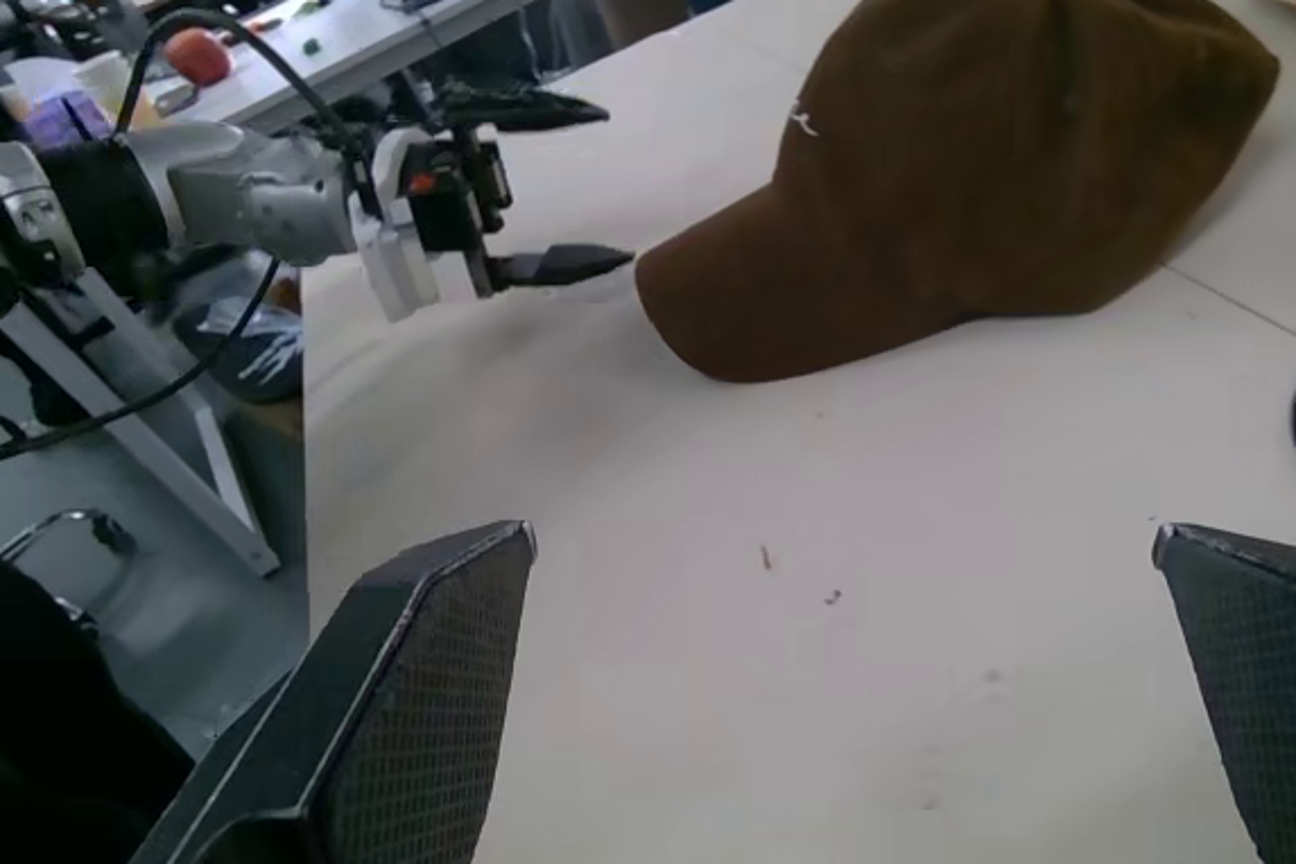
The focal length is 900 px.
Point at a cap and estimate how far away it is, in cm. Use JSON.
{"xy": [1021, 145], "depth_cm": 36.2}
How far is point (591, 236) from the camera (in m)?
0.556
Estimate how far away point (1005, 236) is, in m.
0.374
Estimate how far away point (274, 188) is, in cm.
42.2
